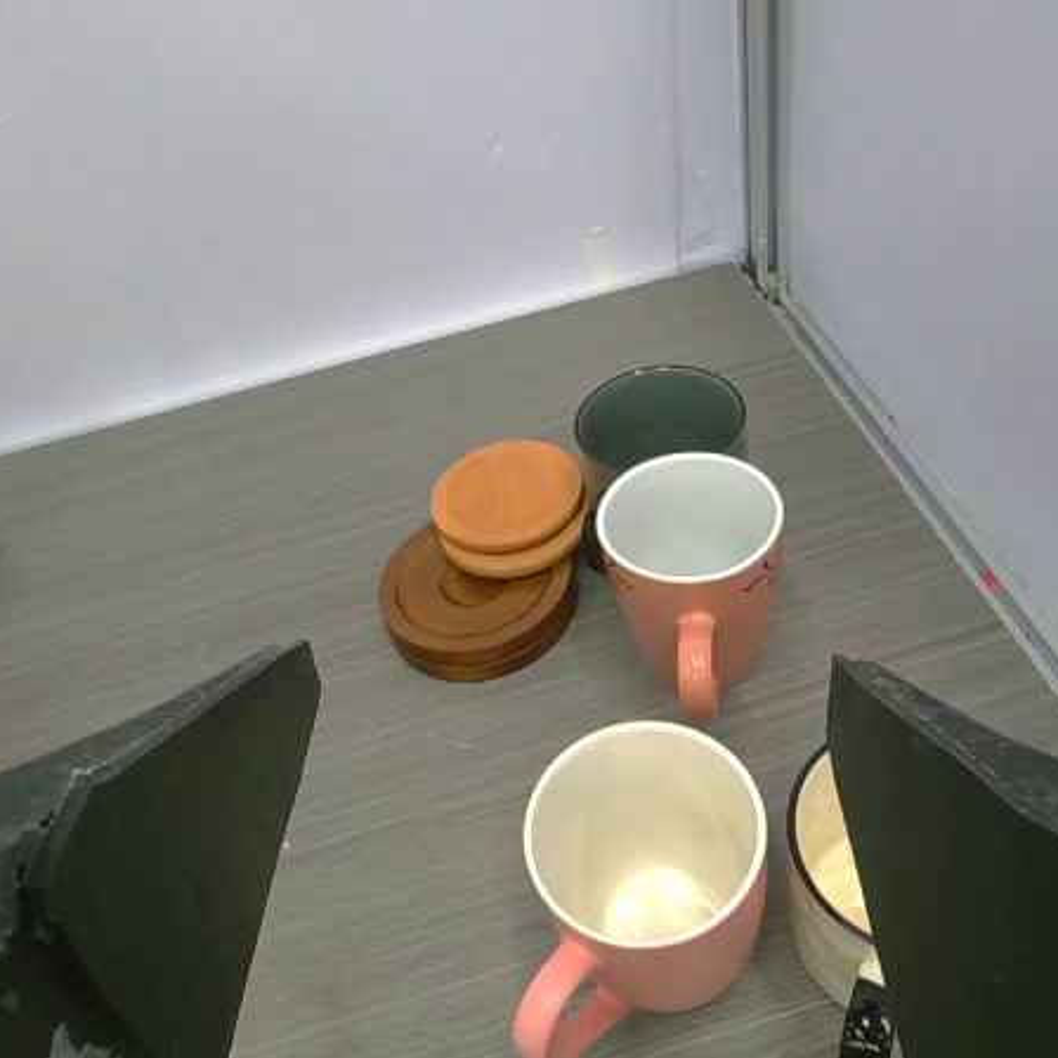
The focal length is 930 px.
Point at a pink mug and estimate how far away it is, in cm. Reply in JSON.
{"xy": [643, 820], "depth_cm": 36.1}
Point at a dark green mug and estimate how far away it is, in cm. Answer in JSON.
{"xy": [655, 412], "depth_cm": 51.2}
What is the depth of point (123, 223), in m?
0.648
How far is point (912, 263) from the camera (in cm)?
55.4
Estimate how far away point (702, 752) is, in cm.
33.6
